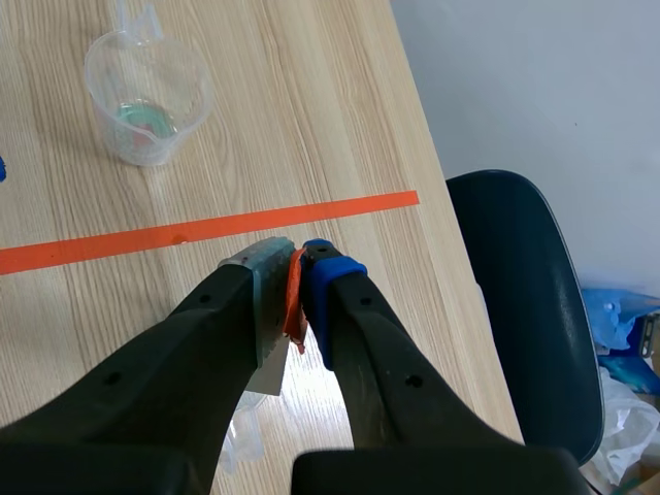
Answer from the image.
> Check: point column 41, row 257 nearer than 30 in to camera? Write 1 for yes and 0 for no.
1
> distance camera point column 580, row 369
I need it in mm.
566 mm or so.
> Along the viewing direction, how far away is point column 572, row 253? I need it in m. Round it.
Around 1.58 m.
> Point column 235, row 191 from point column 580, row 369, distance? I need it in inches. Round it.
21 in or so.
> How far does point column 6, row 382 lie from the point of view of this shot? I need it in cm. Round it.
The depth is 30 cm.
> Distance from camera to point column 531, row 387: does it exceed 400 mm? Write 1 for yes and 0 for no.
1
